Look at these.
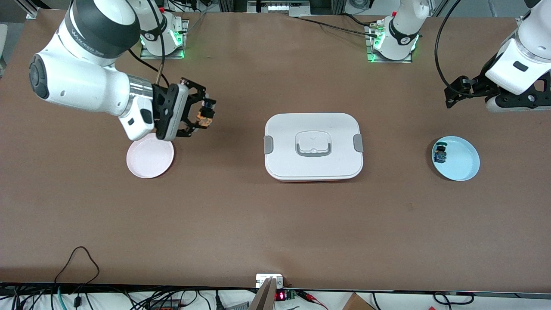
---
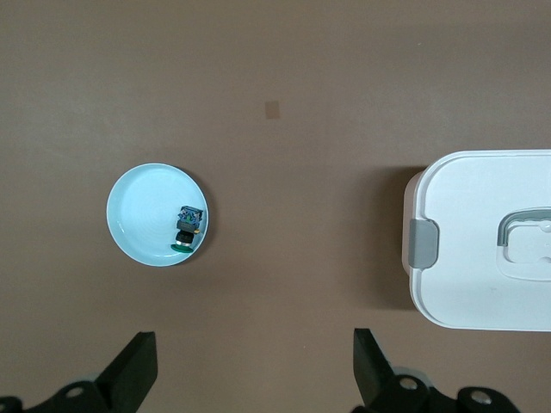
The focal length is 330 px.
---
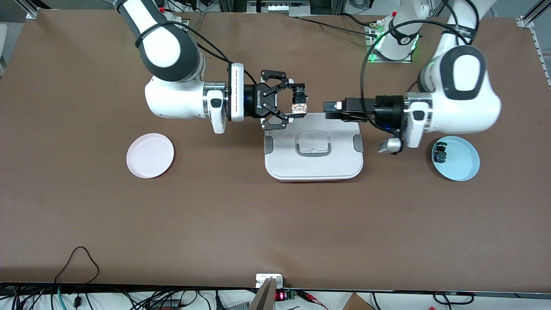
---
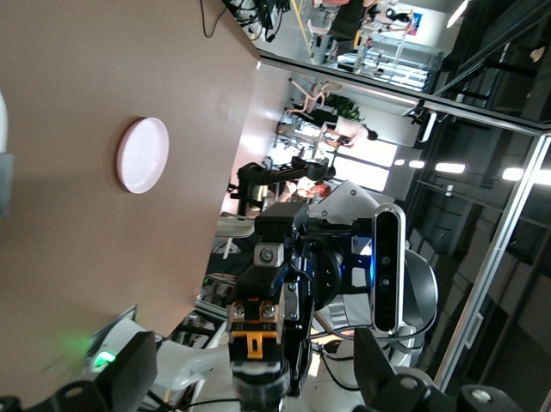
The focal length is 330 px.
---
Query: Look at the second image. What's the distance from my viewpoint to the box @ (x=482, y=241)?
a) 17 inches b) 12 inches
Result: a
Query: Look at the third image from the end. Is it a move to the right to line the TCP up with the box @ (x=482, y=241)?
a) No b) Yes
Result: b
